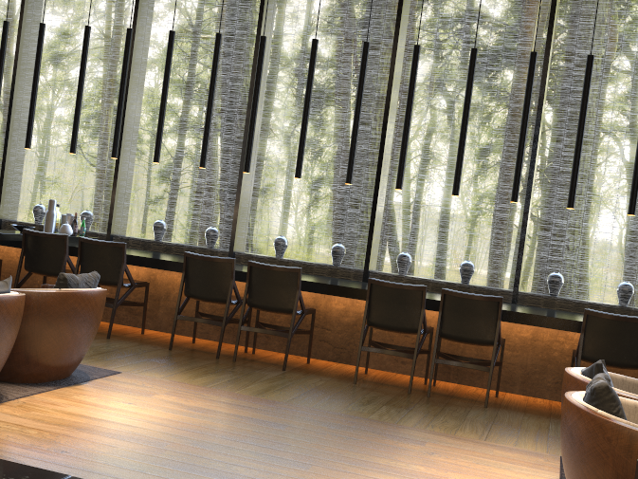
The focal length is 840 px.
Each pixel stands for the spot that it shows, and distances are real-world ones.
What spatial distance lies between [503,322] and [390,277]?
1.79m

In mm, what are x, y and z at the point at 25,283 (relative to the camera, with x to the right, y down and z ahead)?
(-2928, 436, 8325)

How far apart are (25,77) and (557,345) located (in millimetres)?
6877

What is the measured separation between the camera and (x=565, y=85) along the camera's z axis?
8134 millimetres

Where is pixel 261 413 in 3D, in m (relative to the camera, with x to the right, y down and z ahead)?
(-0.35, 1.05, 5.07)

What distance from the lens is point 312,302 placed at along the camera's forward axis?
7.48m

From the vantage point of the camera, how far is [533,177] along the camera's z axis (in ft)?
26.7

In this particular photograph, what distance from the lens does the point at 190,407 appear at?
4980 mm

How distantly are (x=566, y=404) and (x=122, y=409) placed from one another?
2.51 m

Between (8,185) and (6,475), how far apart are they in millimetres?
7188

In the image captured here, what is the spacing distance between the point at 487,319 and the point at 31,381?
327 cm

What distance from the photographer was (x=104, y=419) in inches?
175

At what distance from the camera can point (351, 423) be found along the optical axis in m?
5.11

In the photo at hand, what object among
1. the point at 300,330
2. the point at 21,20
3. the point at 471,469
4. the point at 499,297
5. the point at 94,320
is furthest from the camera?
the point at 21,20

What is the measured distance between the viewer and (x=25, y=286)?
8.32 metres

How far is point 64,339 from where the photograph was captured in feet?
16.5

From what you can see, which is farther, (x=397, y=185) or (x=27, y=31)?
(x=27, y=31)

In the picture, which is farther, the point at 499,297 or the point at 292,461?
the point at 499,297

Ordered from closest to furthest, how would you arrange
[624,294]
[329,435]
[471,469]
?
[471,469] < [329,435] < [624,294]

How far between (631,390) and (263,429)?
201cm

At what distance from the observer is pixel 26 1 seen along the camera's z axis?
9.83 metres

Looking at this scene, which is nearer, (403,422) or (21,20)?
(403,422)

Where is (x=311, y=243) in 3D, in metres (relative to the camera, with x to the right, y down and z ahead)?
(-0.20, 0.10, 22.34)
